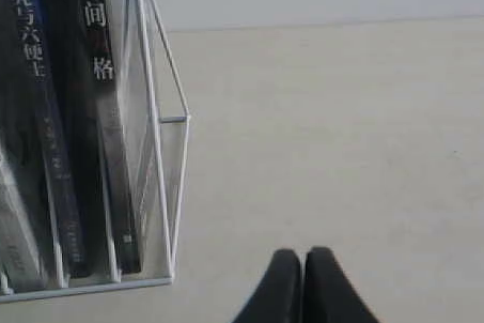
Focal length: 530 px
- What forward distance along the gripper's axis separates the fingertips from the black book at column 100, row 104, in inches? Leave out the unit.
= 6.4
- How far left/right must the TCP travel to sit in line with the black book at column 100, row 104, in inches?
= 4.1 to the left
